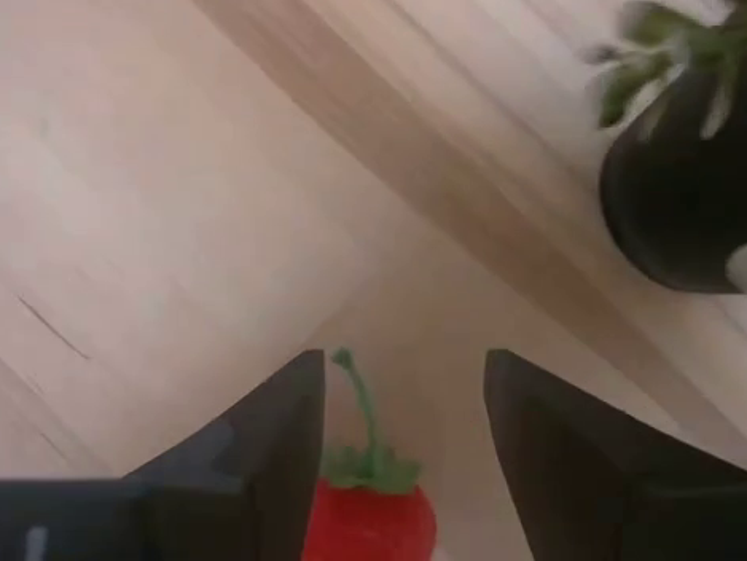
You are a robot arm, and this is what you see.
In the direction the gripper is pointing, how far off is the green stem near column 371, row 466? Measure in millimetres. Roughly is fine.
The green stem near column 371, row 466 is 28 millimetres ahead.
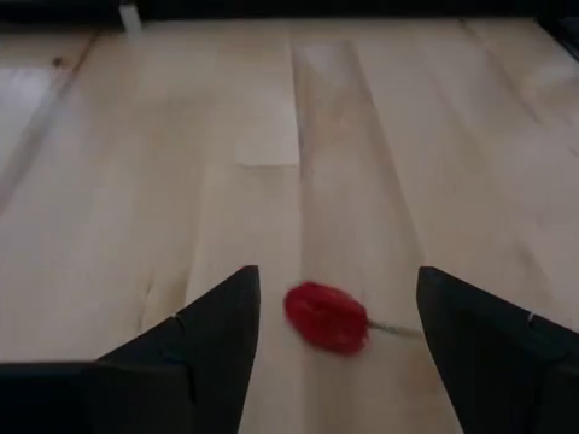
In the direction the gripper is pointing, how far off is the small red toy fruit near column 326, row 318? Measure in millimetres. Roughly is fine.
The small red toy fruit near column 326, row 318 is 21 millimetres ahead.
